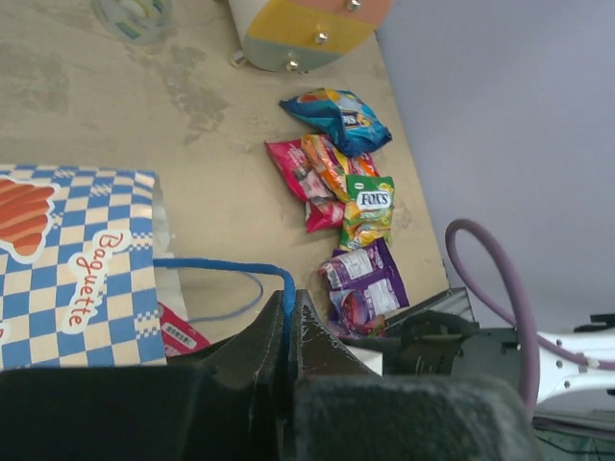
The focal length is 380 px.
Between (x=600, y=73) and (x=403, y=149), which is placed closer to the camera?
(x=600, y=73)

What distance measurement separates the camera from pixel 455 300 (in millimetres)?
891

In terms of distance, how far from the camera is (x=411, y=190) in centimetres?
89.2

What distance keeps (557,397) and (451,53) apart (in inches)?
31.49

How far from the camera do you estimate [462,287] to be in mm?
935

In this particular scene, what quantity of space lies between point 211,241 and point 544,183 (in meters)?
0.664

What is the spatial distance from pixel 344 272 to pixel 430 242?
1.212 feet

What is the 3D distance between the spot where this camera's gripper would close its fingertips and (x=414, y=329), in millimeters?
197

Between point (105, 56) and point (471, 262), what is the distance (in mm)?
835

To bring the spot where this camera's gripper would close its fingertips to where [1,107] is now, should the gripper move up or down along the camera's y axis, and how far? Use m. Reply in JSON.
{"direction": "up", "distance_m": 0.168}

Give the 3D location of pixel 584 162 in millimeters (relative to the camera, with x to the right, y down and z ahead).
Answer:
(515, -134, 699)

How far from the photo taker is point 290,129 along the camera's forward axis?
27.00 inches

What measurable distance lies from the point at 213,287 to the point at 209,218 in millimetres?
101

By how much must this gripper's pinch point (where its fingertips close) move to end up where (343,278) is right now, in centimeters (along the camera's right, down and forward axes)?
(5.9, 4.7, 45.8)

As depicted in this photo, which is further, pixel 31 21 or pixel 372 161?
pixel 372 161

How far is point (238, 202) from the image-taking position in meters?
0.583

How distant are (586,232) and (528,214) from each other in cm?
11.0

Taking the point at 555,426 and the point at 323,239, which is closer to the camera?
the point at 323,239

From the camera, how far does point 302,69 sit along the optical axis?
68.2 cm

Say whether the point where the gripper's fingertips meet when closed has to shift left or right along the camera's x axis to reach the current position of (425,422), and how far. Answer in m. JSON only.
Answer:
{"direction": "right", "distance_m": 0.017}

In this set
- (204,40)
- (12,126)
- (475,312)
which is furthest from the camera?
(475,312)

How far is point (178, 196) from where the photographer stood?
1.719ft

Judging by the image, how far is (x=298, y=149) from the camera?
0.627 meters

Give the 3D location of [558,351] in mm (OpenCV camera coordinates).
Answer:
(209, 99, 313)

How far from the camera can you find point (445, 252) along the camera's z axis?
923 mm

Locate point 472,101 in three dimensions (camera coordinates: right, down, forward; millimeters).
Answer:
(361, -299, 838)

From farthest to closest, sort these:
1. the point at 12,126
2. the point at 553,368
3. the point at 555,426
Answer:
the point at 555,426
the point at 12,126
the point at 553,368
